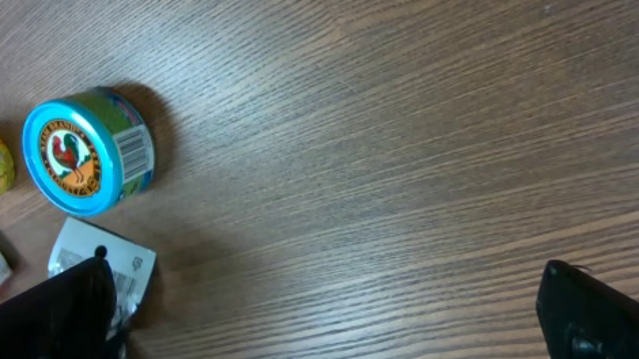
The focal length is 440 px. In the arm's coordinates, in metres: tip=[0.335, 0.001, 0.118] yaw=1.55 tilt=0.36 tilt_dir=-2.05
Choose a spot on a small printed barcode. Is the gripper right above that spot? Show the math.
Small printed barcode: at (132, 140)
Going straight down, the gripper lands at: (413, 123)
Error right in the image ≈ -0.158 m
Error up in the image ≈ -0.022 m
Image right, in the arm's axes = (cos(yaw), sin(yaw)) = (cos(1.55), sin(1.55)) = (0.021, 1.000)
Image up, in the arm's axes = (-sin(yaw), cos(yaw)) = (-1.000, 0.021)
Move = error right × image right + error up × image up = -0.158 × (0.021, 1.000) + (-0.022) × (-1.000, 0.021) = (0.019, -0.158) m
Target = tip + move = (0.335, 0.001) + (0.019, -0.158) = (0.354, -0.157) m
Length of the move = √(0.019² + (-0.158)²) = 0.159 m
Lined up (within 0.02 m)? 0.159 ≥ 0.02, so no
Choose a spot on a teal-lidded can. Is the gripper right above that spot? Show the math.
Teal-lidded can: at (87, 139)
Going straight down, the gripper lands at: (413, 123)
Error right in the image ≈ -0.176 m
Error up in the image ≈ -0.019 m
Image right, in the arm's axes = (cos(yaw), sin(yaw)) = (cos(1.55), sin(1.55)) = (0.021, 1.000)
Image up, in the arm's axes = (-sin(yaw), cos(yaw)) = (-1.000, 0.021)
Move = error right × image right + error up × image up = -0.176 × (0.021, 1.000) + (-0.019) × (-1.000, 0.021) = (0.015, -0.176) m
Target = tip + move = (0.335, 0.001) + (0.015, -0.176) = (0.350, -0.175) m
Length of the move = √(0.015² + (-0.176)²) = 0.177 m
Lined up (within 0.02 m)? 0.177 ≥ 0.02, so no
